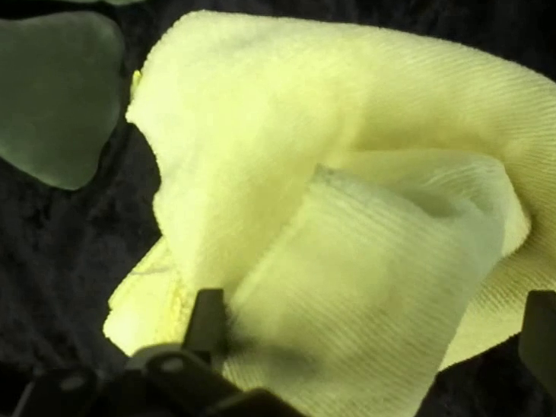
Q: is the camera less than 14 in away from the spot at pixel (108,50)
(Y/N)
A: Y
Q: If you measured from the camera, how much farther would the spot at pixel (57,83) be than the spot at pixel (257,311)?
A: 2.1 in
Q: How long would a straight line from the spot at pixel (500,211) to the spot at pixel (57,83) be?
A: 6.0 in
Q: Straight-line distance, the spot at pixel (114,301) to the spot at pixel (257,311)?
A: 4.4 in
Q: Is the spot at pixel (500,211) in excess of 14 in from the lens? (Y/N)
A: N
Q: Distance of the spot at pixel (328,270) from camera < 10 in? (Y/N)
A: Y
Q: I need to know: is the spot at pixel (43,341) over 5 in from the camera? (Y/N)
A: Y
